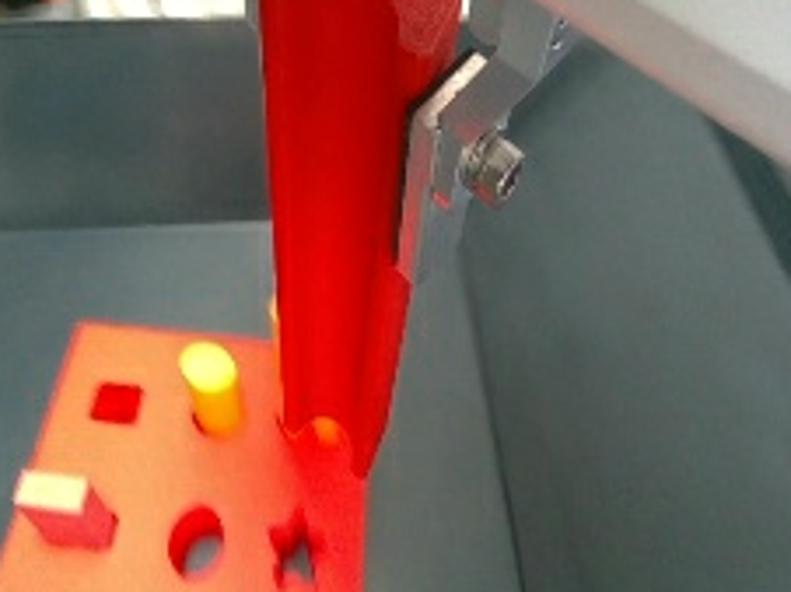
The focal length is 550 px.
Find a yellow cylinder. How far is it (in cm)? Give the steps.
Pixel: (211, 373)
Edge pixels: (189, 395), (239, 380)
Size in pixels = √((239 - 189)² + (395 - 380)²) = 52 px
Actual size ≈ 3.4 cm
Distance = focal length · actual size / size in pixels = 550 · 3.4 / 52 = 36.0 cm
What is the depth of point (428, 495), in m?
0.422
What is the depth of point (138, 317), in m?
0.490
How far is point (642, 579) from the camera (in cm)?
33.0
